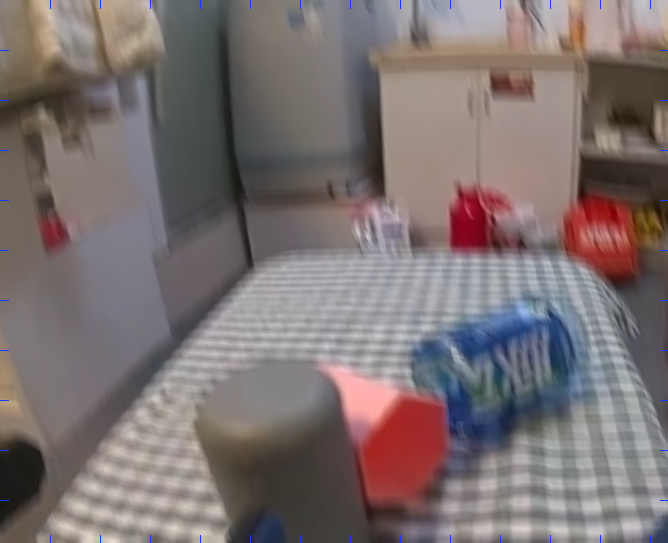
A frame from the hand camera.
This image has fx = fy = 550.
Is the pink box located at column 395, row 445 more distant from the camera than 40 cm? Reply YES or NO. NO
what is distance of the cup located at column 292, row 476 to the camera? 22 cm or so.
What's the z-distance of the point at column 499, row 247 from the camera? Close to 172 cm.
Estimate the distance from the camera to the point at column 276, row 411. About 22 cm.
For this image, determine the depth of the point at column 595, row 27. The camera is 175 cm from the point at column 595, row 27.
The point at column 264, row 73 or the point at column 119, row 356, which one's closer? Going with the point at column 119, row 356.
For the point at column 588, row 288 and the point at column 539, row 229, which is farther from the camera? The point at column 539, row 229 is the more distant one.
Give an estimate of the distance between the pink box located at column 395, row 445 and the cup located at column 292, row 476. Around 8 cm, point to point.
